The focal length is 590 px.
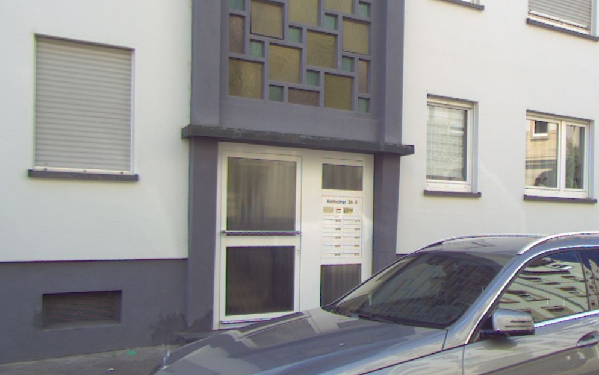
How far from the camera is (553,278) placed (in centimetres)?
370

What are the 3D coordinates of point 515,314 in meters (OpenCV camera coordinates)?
(1.53, 0.86, 3.99)

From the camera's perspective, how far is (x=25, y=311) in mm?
6582

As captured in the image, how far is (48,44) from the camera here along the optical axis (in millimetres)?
6837

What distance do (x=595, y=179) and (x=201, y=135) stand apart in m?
7.15

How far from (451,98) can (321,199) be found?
2687mm

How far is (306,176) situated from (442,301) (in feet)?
11.3

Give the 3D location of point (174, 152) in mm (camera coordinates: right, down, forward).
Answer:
(-1412, -385, 7198)

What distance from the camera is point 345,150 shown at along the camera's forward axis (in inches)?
320

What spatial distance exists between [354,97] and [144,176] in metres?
3.00

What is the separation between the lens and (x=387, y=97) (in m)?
8.10

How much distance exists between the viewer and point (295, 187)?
7813mm

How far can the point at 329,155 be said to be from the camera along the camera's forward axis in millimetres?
8058

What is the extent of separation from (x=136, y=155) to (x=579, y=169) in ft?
24.8

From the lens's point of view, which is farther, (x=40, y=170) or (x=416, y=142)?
(x=416, y=142)

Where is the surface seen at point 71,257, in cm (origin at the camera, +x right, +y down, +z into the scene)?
(-238, 73, 672)

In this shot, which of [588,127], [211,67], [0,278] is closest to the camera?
[0,278]

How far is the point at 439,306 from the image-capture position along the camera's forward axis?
4.67 m

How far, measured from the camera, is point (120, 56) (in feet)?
23.3

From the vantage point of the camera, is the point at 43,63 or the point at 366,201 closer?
the point at 43,63

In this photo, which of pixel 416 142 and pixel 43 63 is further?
pixel 416 142

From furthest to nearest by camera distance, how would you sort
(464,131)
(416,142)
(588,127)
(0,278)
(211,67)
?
(588,127), (464,131), (416,142), (211,67), (0,278)

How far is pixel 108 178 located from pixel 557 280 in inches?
196
